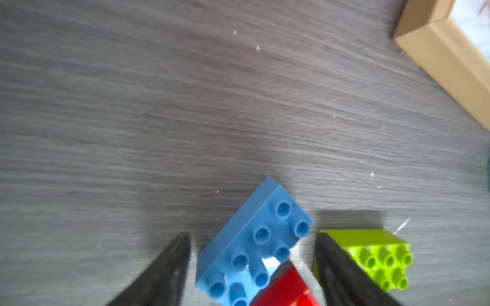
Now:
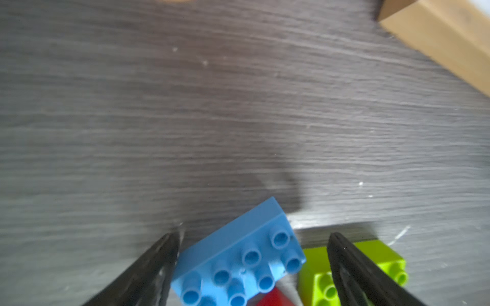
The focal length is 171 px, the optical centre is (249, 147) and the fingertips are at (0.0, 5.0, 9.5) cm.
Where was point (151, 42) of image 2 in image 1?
[216, 23]
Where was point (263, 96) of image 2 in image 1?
[301, 85]
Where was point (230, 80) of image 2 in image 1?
[275, 66]
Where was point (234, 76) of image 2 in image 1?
[279, 64]
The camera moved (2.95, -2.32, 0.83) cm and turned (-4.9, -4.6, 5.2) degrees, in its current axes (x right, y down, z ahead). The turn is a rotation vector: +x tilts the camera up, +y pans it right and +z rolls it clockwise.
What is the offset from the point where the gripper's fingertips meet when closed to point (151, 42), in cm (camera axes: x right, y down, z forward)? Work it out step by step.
Same point in image 1: (216, 23)
Lens distortion: small
With the camera's turn undone = (216, 23) rotated by (4.9, 4.6, -5.2) degrees = (216, 5)
Disparity in x = 216 - 151 = 65 px
Pixels from centre = 216 - 249 = -33 px
Depth = (focal length · move right - pixels from centre · move ahead) / disparity = (171 · 2.95 - (-33) · 0.83) / 65 = (504.45 - (-27.39)) / 65 = 531.84 / 65 = 8.2 cm
Right of the camera ≈ -4.7 cm
Down from the camera ≈ -4.7 cm
Offset = (right, down, depth) - fingertips = (-4.7, -4.7, 8.2) - (0.0, 5.0, 9.5) = (-4.7, -9.7, -1.3) cm
If I closed now, would that point be between the fingertips? no
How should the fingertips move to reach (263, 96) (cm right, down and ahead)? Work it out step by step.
Same point in image 1: (301, 85)
Lens distortion: small
With the camera's turn undone = (301, 85) rotated by (4.9, 4.6, -5.2) degrees = (312, 60)
Disparity in x = 312 - 263 = 49 px
Pixels from centre = 312 - 249 = 63 px
Depth = (focal length · move right - pixels from centre · move ahead) / disparity = (171 · 2.95 - 63 · 0.83) / 49 = (504.45 - 52.29) / 49 = 452.16 / 49 = 9.2 cm
Right of the camera ≈ 0.8 cm
Down from the camera ≈ -2.5 cm
Offset = (right, down, depth) - fingertips = (0.8, -2.5, 9.2) - (0.0, 5.0, 9.5) = (0.8, -7.5, -0.3) cm
If I closed now, would that point be between the fingertips? no
